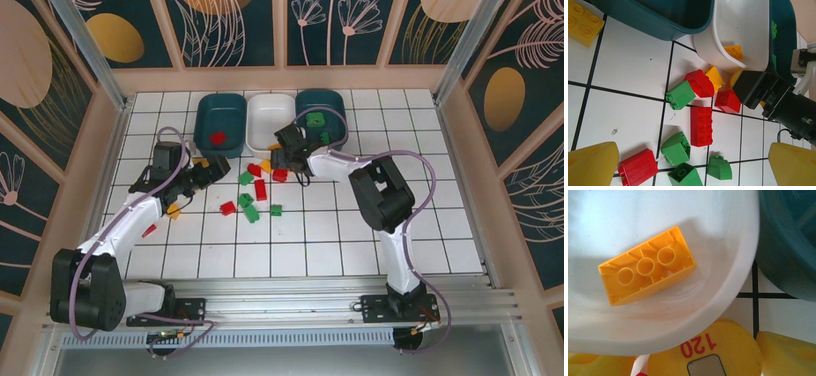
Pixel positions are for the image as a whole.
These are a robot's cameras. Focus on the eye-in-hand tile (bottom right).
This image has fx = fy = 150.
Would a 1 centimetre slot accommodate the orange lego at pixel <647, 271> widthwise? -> No
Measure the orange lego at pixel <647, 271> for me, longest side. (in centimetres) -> 6.3 centimetres
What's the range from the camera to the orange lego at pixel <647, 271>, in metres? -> 0.106 metres
